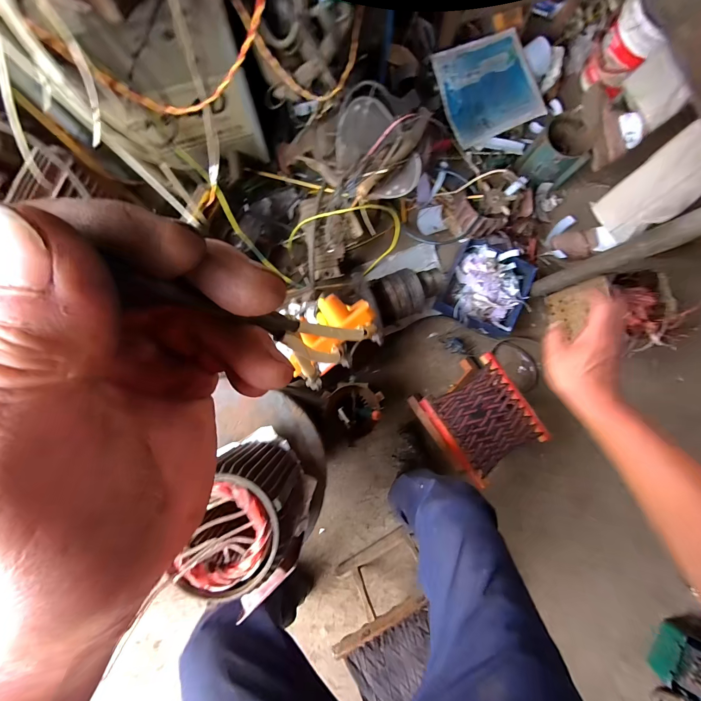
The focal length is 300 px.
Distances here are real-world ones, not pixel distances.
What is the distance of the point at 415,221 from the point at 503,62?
58.3 centimetres

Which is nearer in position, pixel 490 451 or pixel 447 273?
pixel 490 451

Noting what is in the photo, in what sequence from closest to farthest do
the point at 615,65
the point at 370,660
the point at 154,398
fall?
the point at 154,398 → the point at 370,660 → the point at 615,65

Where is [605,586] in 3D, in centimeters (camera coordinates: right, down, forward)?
(76.4, 70.8, 91.3)

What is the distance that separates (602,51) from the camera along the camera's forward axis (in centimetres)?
102.0

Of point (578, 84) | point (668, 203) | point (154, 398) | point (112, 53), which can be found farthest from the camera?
point (578, 84)

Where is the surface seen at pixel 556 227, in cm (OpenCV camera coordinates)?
(71.8, -43.0, 106.2)

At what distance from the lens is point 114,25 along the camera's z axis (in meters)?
0.50

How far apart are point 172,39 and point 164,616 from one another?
4.805 ft

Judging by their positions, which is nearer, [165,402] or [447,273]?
[165,402]

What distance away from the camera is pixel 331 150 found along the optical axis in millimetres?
807

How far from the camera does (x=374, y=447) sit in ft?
3.19

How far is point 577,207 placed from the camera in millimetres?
1092

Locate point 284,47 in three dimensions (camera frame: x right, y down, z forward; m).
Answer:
(-0.134, -0.620, 0.623)

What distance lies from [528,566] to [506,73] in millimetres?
1660

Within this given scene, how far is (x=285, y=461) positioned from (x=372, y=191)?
0.67 m

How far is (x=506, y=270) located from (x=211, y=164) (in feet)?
2.88

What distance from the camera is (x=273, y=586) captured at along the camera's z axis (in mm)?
460

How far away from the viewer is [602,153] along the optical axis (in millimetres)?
917

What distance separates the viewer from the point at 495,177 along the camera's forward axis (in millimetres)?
965

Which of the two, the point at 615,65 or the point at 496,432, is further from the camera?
the point at 615,65

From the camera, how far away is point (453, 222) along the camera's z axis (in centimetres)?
104.7

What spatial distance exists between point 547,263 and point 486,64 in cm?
68.7
